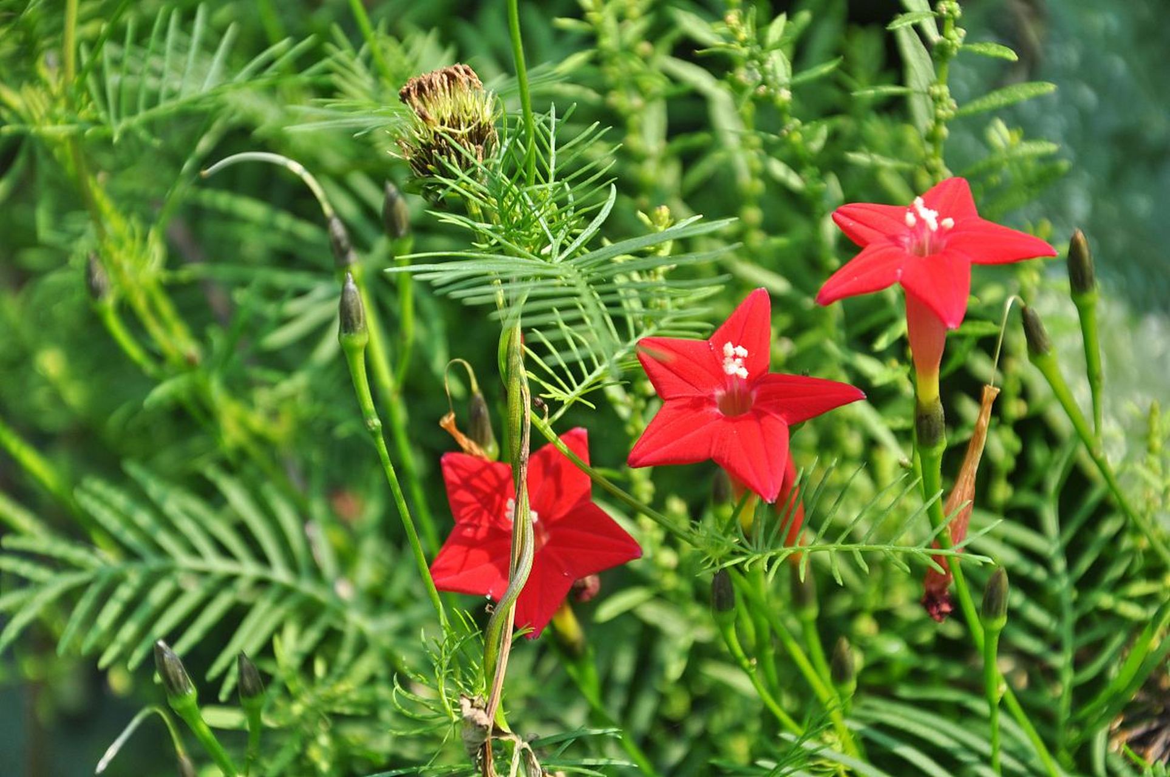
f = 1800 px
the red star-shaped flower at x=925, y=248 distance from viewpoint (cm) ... 18
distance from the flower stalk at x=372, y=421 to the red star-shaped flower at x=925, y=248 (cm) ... 6
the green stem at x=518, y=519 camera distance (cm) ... 17
